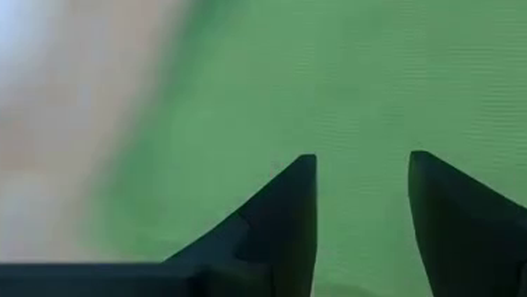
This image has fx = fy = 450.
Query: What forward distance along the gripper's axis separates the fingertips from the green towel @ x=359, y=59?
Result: 11.6 cm
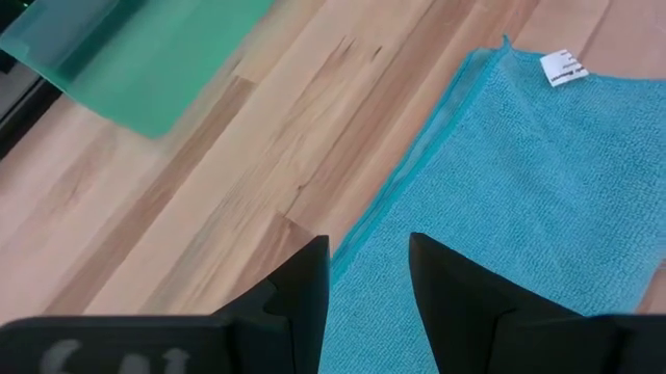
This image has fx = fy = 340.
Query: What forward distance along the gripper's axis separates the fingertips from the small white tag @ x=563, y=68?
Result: 13.9 cm
